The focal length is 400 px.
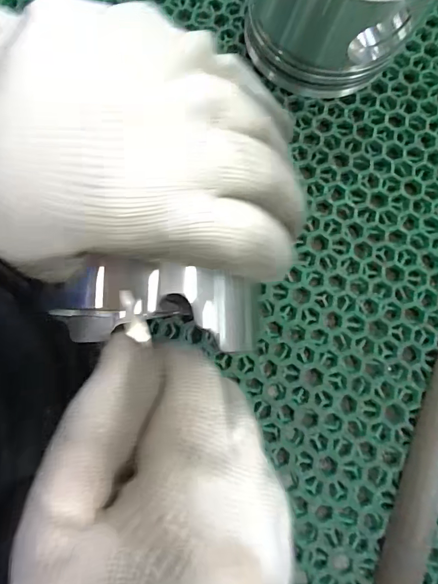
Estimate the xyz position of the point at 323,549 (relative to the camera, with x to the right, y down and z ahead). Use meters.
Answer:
(0.049, 0.122, 0.220)

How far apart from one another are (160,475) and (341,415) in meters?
0.140

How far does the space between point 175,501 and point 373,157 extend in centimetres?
20.8

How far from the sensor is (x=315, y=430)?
0.223m

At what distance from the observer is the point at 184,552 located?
10.4 cm

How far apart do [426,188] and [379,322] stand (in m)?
0.082

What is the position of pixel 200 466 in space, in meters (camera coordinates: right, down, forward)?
(-0.006, 0.044, 0.110)

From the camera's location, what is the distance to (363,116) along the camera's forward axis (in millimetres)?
235

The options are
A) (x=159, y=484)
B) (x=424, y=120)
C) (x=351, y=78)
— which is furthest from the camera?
(x=424, y=120)

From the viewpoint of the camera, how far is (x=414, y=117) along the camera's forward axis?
9.36 inches

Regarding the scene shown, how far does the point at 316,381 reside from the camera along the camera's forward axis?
0.226m

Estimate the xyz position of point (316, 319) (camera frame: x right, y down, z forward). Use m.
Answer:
(0.051, 0.013, 0.227)

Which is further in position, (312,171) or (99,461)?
(312,171)

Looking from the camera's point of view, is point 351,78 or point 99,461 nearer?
point 99,461

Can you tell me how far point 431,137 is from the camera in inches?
9.37

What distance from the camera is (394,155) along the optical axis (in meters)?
0.235

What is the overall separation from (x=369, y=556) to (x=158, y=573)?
0.519ft

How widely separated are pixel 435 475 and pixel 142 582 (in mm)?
173

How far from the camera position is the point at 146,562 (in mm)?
104

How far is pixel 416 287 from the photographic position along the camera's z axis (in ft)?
0.758

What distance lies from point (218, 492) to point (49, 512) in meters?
0.044

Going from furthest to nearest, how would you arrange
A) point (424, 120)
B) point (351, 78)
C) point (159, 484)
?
point (424, 120)
point (351, 78)
point (159, 484)

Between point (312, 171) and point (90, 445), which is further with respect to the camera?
point (312, 171)
